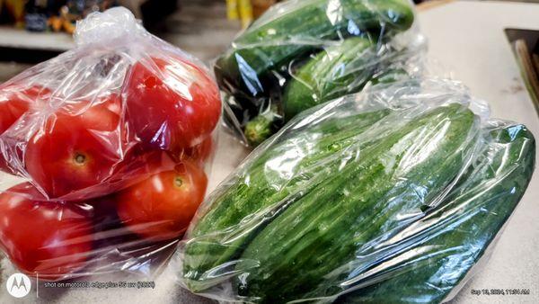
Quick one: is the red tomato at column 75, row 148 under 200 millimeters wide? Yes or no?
Yes

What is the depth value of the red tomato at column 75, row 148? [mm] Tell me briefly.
385 millimeters.

